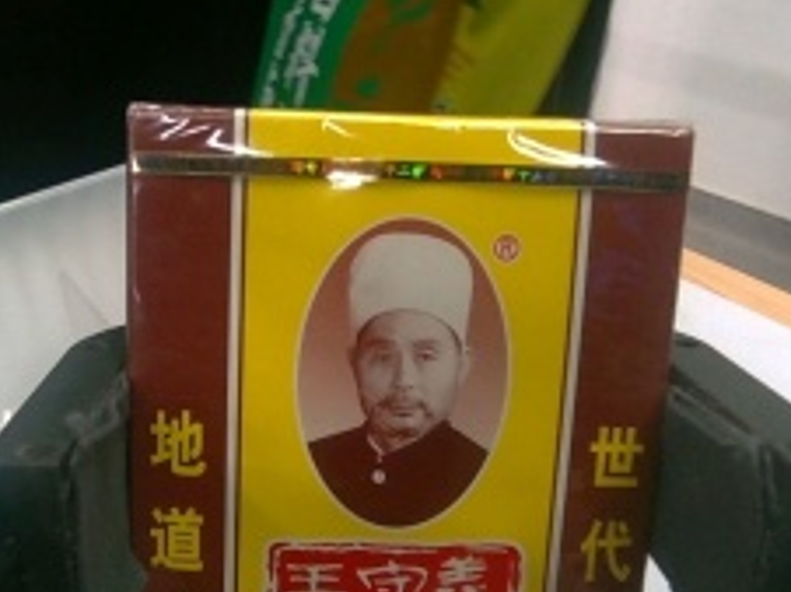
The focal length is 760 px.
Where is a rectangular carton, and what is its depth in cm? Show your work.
Position in the image: (404, 271)
Opposite edges: (135, 427), (657, 437)
Apparent size = √((657 - 135)² + (437 - 427)²) = 522 px
Real size ≈ 5.6 cm
Distance from the camera = focal length × real size / apparent size = 760 × 5.6 / 522 = 8.2 cm
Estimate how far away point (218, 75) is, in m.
1.418
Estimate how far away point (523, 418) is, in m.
0.081
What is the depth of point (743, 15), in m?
1.457
